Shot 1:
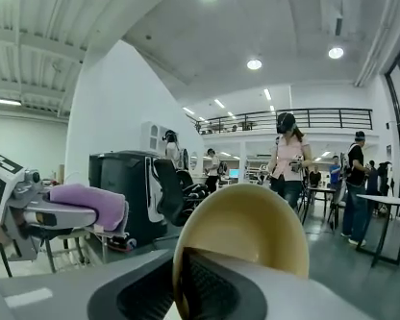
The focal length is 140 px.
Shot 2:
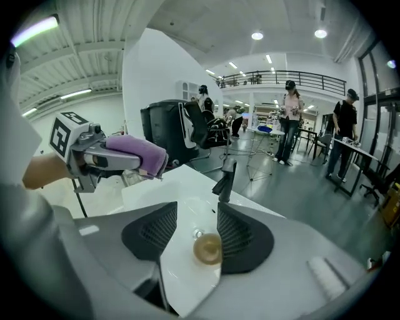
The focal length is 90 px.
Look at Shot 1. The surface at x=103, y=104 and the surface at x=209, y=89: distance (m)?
Straight-line distance, the surface at x=103, y=104 to the surface at x=209, y=89: 6.47 m.

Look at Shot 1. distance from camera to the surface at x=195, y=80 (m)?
The z-distance from the camera to the surface at x=195, y=80 is 7.15 m.

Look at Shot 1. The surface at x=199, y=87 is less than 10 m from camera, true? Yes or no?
yes

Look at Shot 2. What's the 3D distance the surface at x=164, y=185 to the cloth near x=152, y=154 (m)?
The distance from the surface at x=164, y=185 to the cloth near x=152, y=154 is 0.36 m.

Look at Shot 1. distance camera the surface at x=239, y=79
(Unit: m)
From the lens, the surface at x=239, y=79 is about 6.63 m away.

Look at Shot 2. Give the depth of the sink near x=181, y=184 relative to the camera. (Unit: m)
Relative to the camera, the sink near x=181, y=184 sits at a depth of 0.47 m.

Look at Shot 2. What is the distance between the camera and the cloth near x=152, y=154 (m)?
The cloth near x=152, y=154 is at a depth of 0.16 m.

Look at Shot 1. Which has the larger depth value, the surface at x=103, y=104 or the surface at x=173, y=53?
Of the surface at x=103, y=104 and the surface at x=173, y=53, the one farther from the camera is the surface at x=173, y=53.

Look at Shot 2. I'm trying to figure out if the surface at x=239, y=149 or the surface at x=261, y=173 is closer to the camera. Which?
Out of the surface at x=239, y=149 and the surface at x=261, y=173, closest to the camera is the surface at x=261, y=173.

